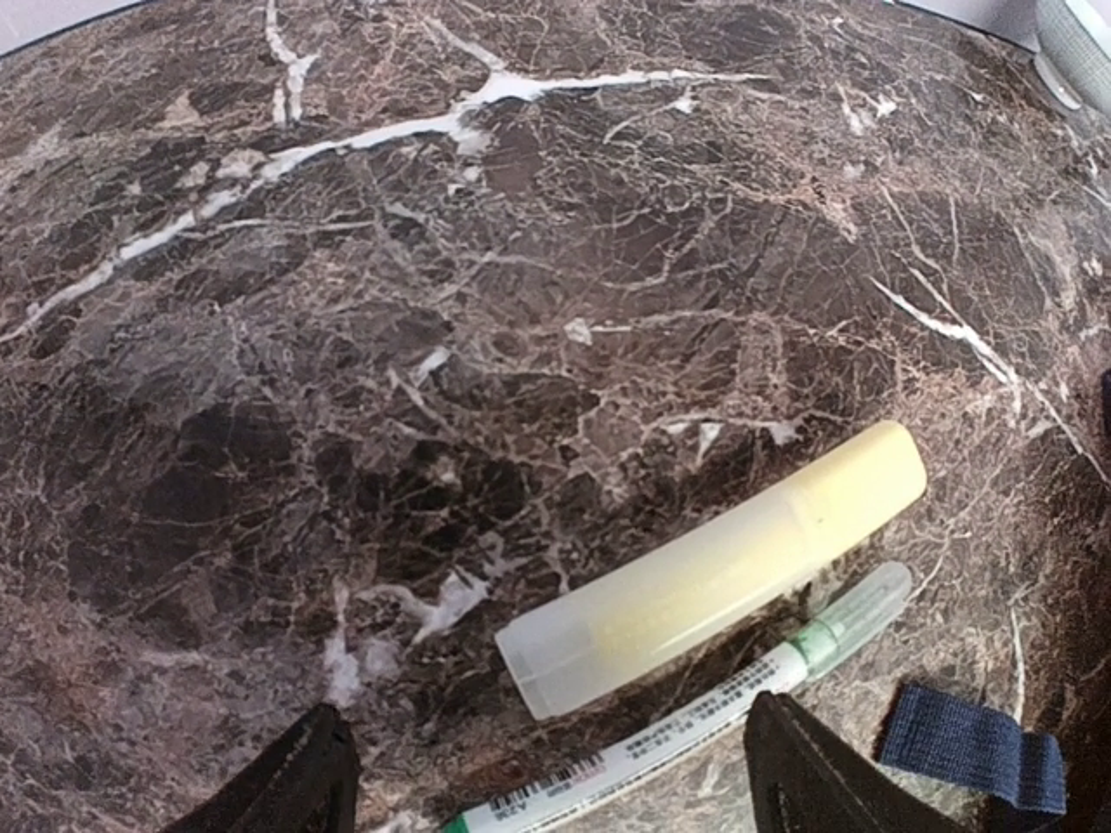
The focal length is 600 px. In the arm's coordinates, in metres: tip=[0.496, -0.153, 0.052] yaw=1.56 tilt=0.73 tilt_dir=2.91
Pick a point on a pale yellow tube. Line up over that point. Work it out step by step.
Pale yellow tube: at (712, 575)
Spot straight below the gripper: (534, 711)
Error right in the picture ≈ 0.039 m
Error up in the picture ≈ 0.027 m
Picture right, in the arm's axes = (cos(yaw), sin(yaw)) = (cos(1.56), sin(1.56)) = (0.011, 1.000)
Picture up, in the arm's axes = (-sin(yaw), cos(yaw)) = (-1.000, 0.011)
Move = error right * picture right + error up * picture up = 0.039 * (0.011, 1.000) + 0.027 * (-1.000, 0.011) = (-0.027, 0.039) m
Goal = tip + move = (0.496, -0.153) + (-0.027, 0.039) = (0.469, -0.114) m
Length of the move = sqrt((-0.027)^2 + 0.039^2) = 0.047 m
Already lined up (within 0.02 m)? 0.047 >= 0.02, so no
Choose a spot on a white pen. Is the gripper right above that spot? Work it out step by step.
White pen: at (695, 731)
Spot straight below the gripper: (534, 711)
Error right in the picture ≈ 0.036 m
Error up in the picture ≈ -0.009 m
Picture right, in the arm's axes = (cos(yaw), sin(yaw)) = (cos(1.56), sin(1.56)) = (0.011, 1.000)
Picture up, in the arm's axes = (-sin(yaw), cos(yaw)) = (-1.000, 0.011)
Move = error right * picture right + error up * picture up = 0.036 * (0.011, 1.000) + (-0.009) * (-1.000, 0.011) = (0.009, 0.036) m
Goal = tip + move = (0.496, -0.153) + (0.009, 0.036) = (0.505, -0.117) m
Length of the move = sqrt(0.009^2 + 0.036^2) = 0.037 m
Lined up (within 0.02 m)? 0.037 >= 0.02, so no
